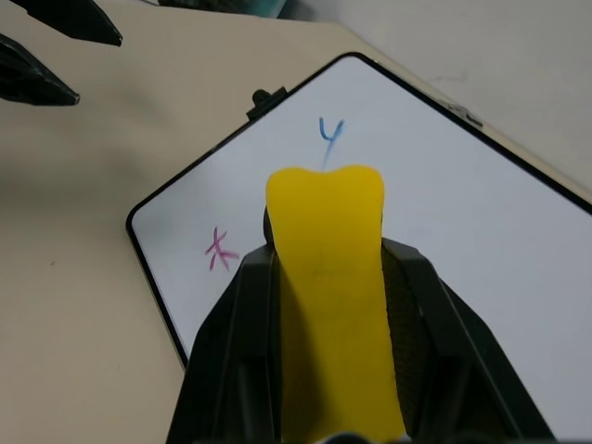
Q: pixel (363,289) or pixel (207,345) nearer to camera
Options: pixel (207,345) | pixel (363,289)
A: pixel (207,345)
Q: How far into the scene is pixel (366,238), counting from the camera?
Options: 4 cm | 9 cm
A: 9 cm
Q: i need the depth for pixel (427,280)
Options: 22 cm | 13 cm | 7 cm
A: 7 cm
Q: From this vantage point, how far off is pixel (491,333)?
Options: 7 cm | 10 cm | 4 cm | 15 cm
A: 7 cm
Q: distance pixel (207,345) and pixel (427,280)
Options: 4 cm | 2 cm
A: 4 cm
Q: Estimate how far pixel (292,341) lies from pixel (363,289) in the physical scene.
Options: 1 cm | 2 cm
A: 2 cm
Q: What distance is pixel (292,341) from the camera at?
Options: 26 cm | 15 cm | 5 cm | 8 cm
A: 8 cm
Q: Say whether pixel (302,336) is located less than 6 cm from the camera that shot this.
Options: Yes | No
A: No
